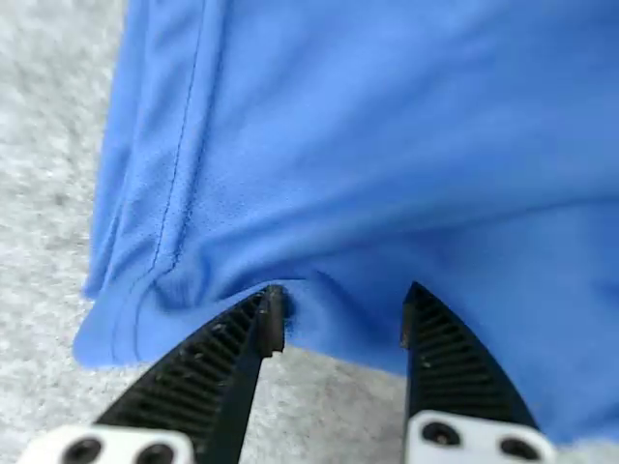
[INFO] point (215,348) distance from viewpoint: 10.2 cm
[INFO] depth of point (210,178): 12.6 cm
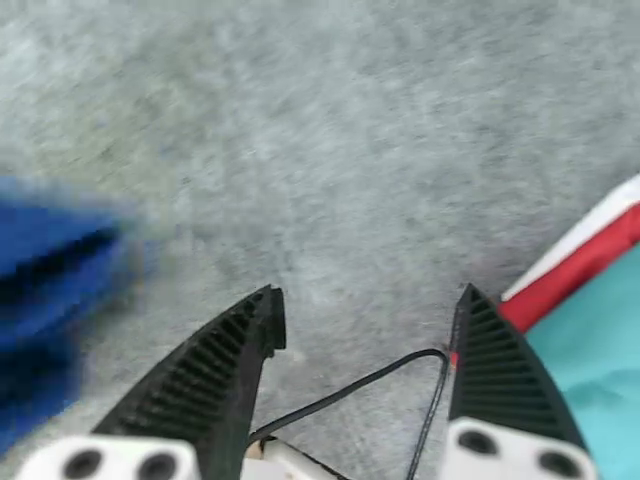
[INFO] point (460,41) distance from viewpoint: 20.2 cm
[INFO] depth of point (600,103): 20.8 cm
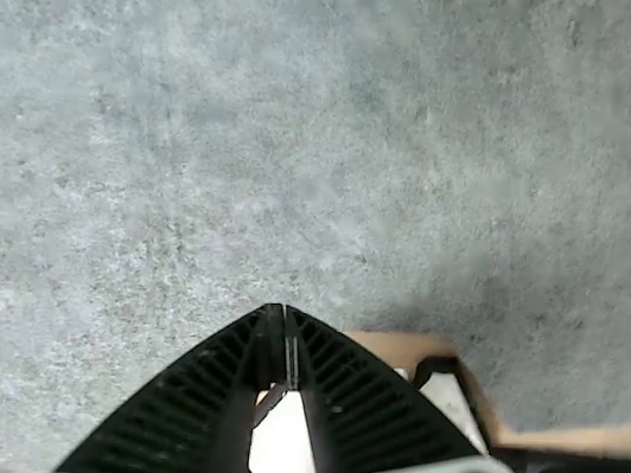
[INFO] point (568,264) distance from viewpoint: 21.5 cm
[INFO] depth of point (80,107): 18.7 cm
